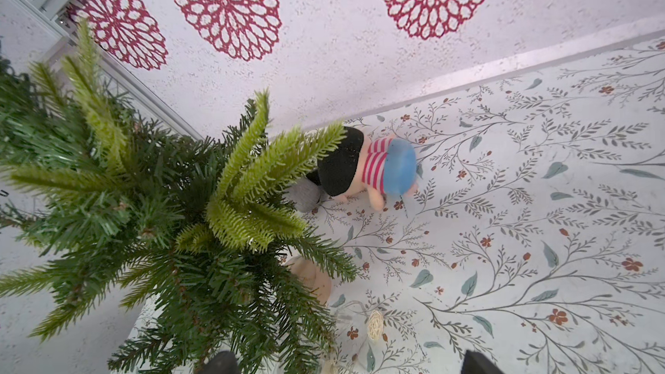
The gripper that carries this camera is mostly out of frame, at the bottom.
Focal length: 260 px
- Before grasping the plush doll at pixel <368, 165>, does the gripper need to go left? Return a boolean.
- false
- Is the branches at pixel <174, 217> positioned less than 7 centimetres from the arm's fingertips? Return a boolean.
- false
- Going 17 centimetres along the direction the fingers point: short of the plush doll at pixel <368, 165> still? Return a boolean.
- true
